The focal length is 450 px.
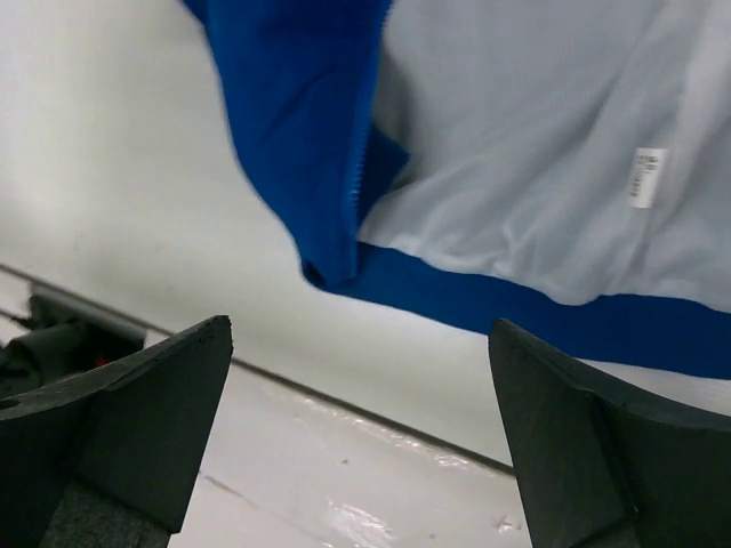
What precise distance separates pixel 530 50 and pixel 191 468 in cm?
24.8

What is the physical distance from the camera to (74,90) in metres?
0.418

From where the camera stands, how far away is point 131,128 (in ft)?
1.293

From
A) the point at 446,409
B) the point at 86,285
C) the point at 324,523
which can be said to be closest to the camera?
the point at 446,409

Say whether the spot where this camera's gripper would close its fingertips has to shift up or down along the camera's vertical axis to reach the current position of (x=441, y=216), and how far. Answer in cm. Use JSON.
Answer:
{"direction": "up", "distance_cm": 5.1}

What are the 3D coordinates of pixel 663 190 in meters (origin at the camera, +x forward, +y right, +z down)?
(0.195, 0.126, -0.035)

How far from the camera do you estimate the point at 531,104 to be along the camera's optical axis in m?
0.243

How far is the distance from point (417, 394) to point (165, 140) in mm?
295

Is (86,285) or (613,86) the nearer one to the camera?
(613,86)

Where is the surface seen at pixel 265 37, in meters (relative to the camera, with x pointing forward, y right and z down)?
(0.238, -0.059, -0.125)

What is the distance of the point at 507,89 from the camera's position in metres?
0.249

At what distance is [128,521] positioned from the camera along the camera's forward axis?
0.293 feet

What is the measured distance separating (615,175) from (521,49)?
0.092m

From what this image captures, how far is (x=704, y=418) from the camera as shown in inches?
2.74

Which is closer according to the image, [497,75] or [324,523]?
[497,75]

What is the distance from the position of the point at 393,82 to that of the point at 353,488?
0.312 m

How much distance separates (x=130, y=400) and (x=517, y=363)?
0.092 meters

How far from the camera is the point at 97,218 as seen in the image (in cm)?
44.7

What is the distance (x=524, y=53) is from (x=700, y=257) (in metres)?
0.138

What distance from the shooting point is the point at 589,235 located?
0.219 meters

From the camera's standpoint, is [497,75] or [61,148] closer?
[497,75]

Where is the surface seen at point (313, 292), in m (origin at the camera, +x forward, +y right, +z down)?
(0.345, -0.048, 0.017)

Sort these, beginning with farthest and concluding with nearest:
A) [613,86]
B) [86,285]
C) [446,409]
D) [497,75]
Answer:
[86,285] > [446,409] > [497,75] > [613,86]

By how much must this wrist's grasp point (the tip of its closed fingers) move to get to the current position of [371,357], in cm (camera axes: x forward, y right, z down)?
(18.5, 0.3, 4.6)

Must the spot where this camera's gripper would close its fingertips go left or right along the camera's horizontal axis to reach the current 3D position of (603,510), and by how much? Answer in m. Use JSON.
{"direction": "right", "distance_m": 0.044}

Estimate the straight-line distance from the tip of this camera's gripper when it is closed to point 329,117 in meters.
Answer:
0.139

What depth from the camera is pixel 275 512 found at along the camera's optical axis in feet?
1.389
